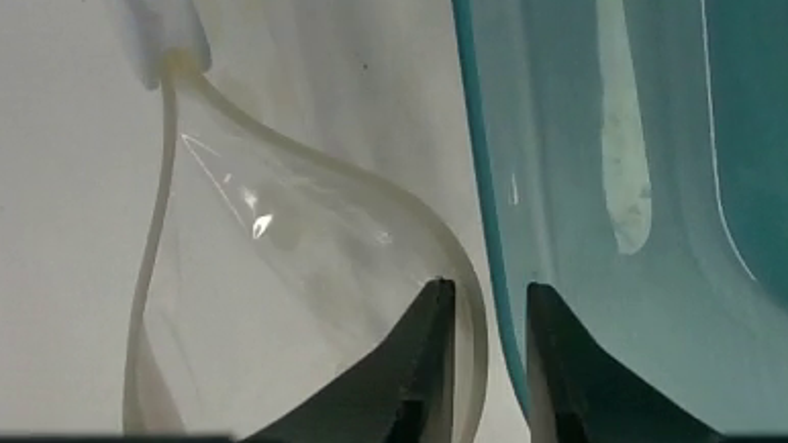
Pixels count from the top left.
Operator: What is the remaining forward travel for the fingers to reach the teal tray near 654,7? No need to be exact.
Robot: 9 cm
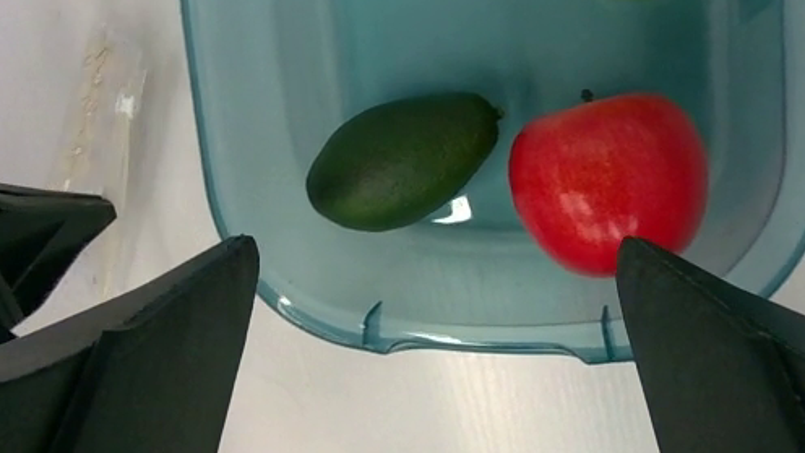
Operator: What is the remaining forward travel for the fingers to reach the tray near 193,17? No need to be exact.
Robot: 15 cm
